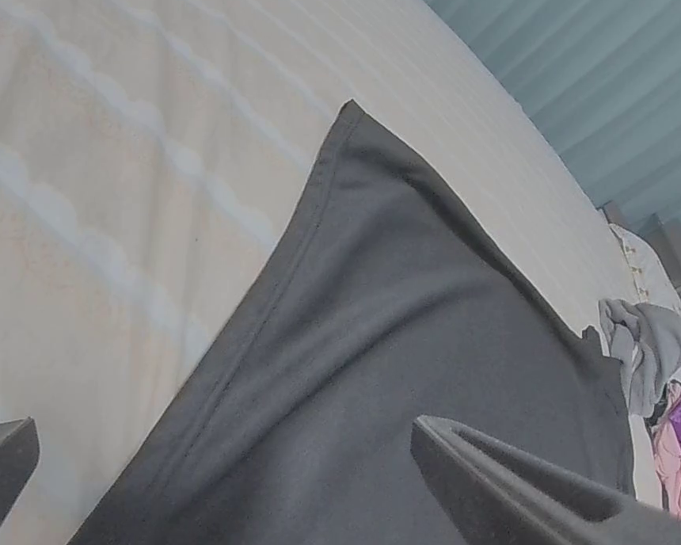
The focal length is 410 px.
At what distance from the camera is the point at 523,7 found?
1290mm

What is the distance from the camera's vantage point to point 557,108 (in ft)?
4.959

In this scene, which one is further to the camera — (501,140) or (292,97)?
(501,140)

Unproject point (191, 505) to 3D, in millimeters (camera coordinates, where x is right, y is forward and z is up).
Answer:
(-49, 132, -86)

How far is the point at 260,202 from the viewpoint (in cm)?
22.7

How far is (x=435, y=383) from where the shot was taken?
0.266m

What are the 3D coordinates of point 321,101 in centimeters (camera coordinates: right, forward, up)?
(-1.2, 32.7, 14.1)

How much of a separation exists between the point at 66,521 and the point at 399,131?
406 mm

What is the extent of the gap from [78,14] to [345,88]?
0.810ft

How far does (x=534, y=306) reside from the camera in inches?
17.51

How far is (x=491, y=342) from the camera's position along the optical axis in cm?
34.3

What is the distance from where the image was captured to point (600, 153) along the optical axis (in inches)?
62.52

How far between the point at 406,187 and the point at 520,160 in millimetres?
540

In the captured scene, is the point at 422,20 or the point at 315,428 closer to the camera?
the point at 315,428

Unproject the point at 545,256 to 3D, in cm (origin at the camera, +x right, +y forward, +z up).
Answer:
(29.7, 58.8, 1.8)

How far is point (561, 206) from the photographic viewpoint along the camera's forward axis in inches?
34.02

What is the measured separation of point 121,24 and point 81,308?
0.190m

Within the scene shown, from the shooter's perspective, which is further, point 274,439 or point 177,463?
point 274,439

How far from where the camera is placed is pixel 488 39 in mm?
1396

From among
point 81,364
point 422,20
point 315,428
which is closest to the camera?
point 81,364

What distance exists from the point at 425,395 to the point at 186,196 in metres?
0.182

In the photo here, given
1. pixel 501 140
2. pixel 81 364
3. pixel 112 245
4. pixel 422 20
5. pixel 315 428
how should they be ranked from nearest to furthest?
pixel 81 364, pixel 112 245, pixel 315 428, pixel 501 140, pixel 422 20

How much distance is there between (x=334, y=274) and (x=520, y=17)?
1.557 m
